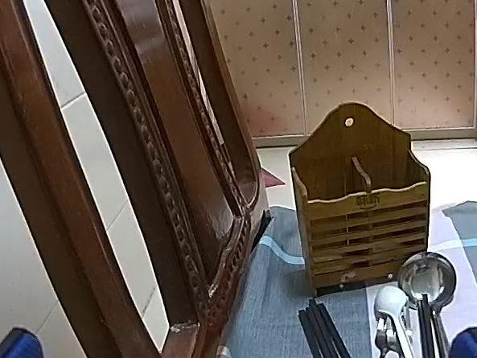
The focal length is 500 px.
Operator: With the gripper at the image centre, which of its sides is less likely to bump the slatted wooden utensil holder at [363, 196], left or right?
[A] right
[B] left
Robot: [B]
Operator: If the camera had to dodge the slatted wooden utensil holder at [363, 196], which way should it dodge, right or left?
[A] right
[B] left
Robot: [B]
